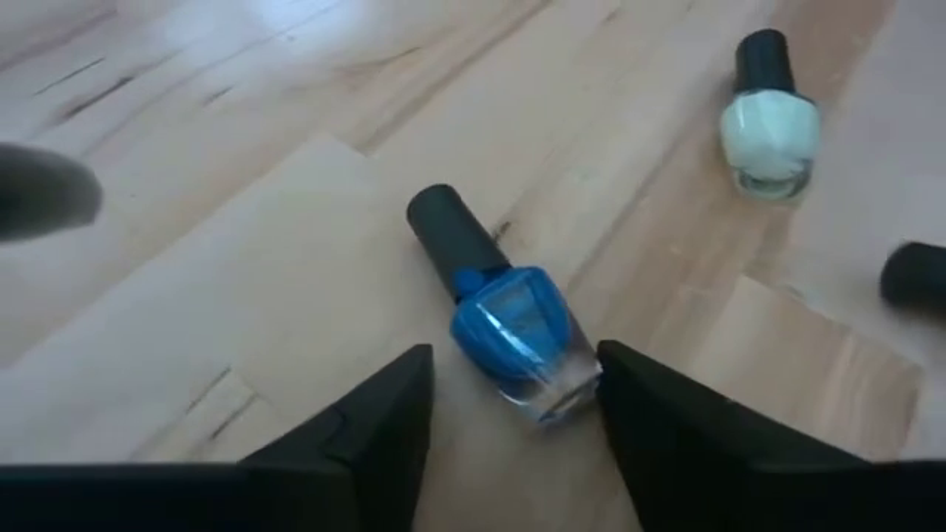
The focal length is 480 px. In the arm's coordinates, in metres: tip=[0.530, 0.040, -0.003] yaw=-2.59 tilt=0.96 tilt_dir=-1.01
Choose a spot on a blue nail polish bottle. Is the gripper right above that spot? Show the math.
Blue nail polish bottle: pixel (503, 319)
Spot straight below the gripper: (520, 354)
Error right in the picture ~ -0.005 m
Error up in the picture ~ 0.000 m
Picture right, in the arm's axes = (cos(yaw), sin(yaw)) = (cos(-2.59), sin(-2.59)) = (-0.852, -0.524)
Picture up, in the arm's axes = (-sin(yaw), cos(yaw)) = (0.524, -0.852)
Move = error right * picture right + error up * picture up = -0.005 * (-0.852, -0.524) + 0.000 * (0.524, -0.852) = (0.004, 0.003) m
New position = tip + move = (0.530, 0.040) + (0.004, 0.003) = (0.534, 0.043) m
Length of the move = sqrt(0.004**2 + 0.003**2) = 0.005 m
Lined up (within 0.02 m)? 0.005 < 0.02, so yes
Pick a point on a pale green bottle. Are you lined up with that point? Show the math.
Pale green bottle: pixel (769, 126)
Spot straight below the gripper: (520, 354)
Error right in the picture ~ 0.074 m
Error up in the picture ~ 0.066 m
Picture right, in the arm's axes = (cos(yaw), sin(yaw)) = (cos(-2.59), sin(-2.59)) = (-0.852, -0.524)
Picture up, in the arm's axes = (-sin(yaw), cos(yaw)) = (0.524, -0.852)
Move = error right * picture right + error up * picture up = 0.074 * (-0.852, -0.524) + 0.066 * (0.524, -0.852) = (-0.028, -0.095) m
New position = tip + move = (0.530, 0.040) + (-0.028, -0.095) = (0.502, -0.055) m
Length of the move = sqrt((-0.028)**2 + (-0.095)**2) = 0.099 m
Lined up (within 0.02 m)? 0.099 >= 0.02, so no
